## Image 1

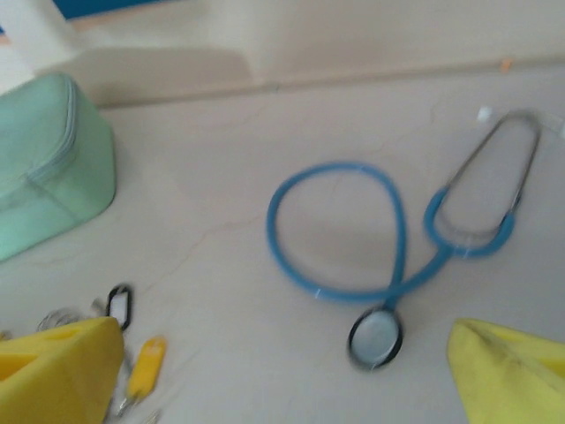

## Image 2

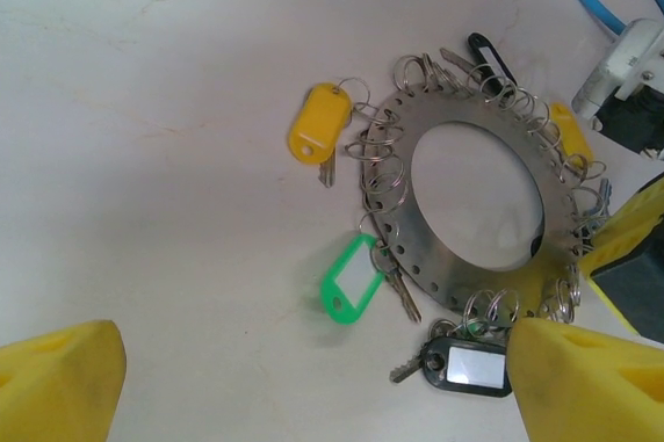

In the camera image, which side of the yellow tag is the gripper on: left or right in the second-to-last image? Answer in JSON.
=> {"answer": "right"}
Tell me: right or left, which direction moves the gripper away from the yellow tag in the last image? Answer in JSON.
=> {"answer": "left"}
